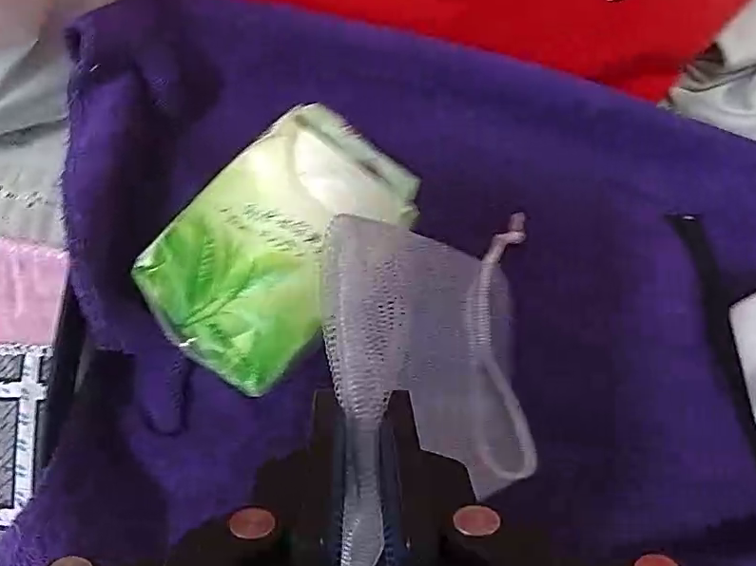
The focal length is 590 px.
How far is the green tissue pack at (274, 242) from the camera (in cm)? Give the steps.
Physical span ≈ 8.0 cm
Opposite edges: (181, 348), (365, 141)
Span in the image = √((365 - 181)² + (348 - 141)²) = 277 px
Depth = focal length · physical span / span in the image = 590 · 8.0 / 277 = 17.0 cm
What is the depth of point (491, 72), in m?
0.222
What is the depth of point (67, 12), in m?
0.163
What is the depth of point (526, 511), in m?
0.176
